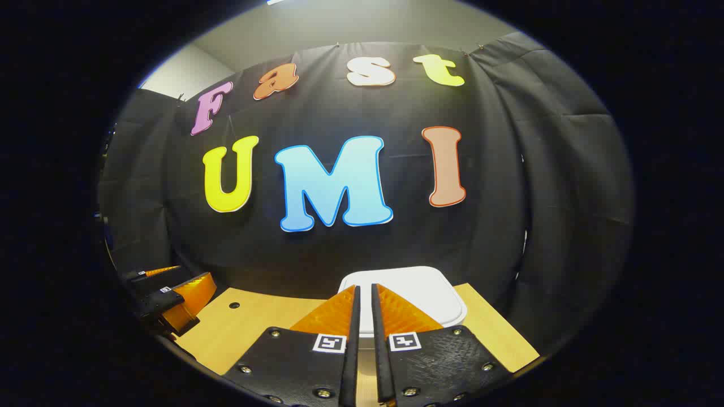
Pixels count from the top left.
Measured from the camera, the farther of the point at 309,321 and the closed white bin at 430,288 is the closed white bin at 430,288.
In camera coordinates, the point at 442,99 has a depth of 52 centimeters.
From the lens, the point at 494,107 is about 48 centimeters away.
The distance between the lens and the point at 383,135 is 53 centimeters.
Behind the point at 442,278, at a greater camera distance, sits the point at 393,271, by 6 centimeters.
